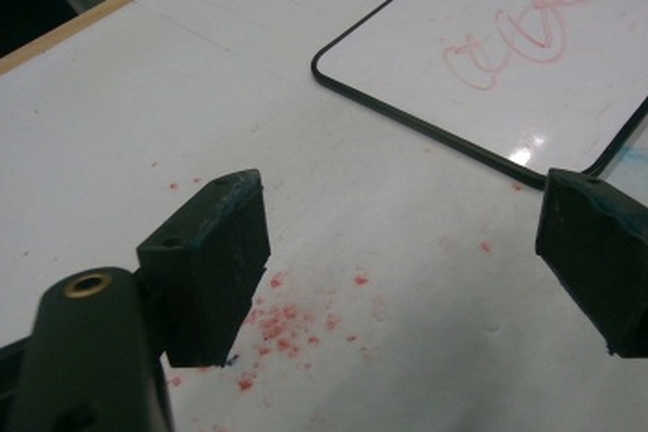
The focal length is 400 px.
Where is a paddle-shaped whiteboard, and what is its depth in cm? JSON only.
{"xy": [521, 76], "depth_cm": 18.0}
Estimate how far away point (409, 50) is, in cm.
20.9
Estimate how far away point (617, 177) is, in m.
0.146
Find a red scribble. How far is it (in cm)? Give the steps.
Position in the image: (531, 32)
Edges: (449, 69), (564, 19)
Size in the image = √((564 − 449)² + (69 − 19)²) = 125 px
True size ≈ 6.4 cm
Distance from the camera = focal length × true size / size in the image = 400 × 6.4 / 125 = 20.5 cm
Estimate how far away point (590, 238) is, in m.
0.089
